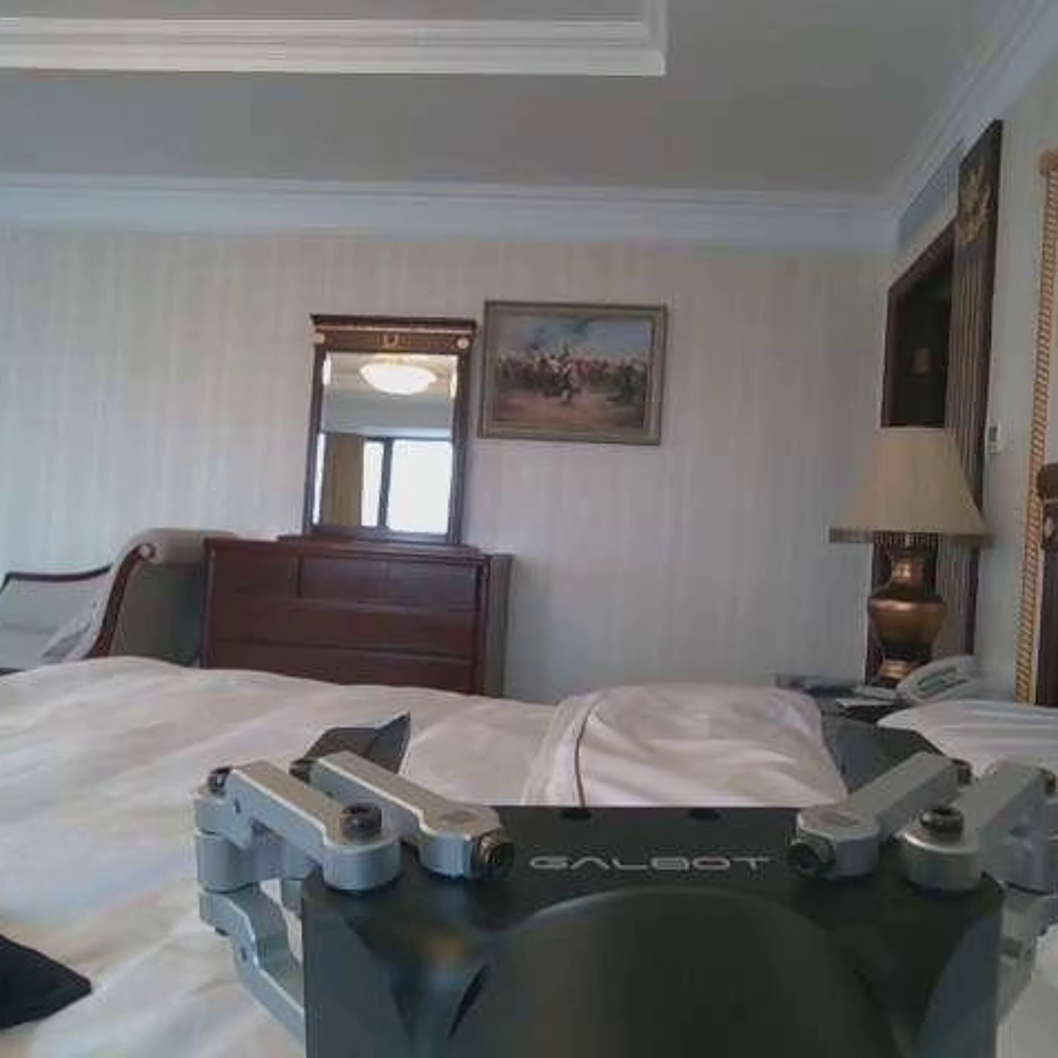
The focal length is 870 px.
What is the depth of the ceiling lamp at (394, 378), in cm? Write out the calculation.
Physical size ≈ 31.2 cm
Edges: (364, 378), (435, 378)
Size in pixels = 435 - 364 = 71 px
Distance = focal length · physical size / size in pixels = 870 · 31.2 / 71 = 382.3 cm
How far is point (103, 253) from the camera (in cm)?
391.0
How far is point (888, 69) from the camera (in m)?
2.68
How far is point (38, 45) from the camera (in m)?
2.91
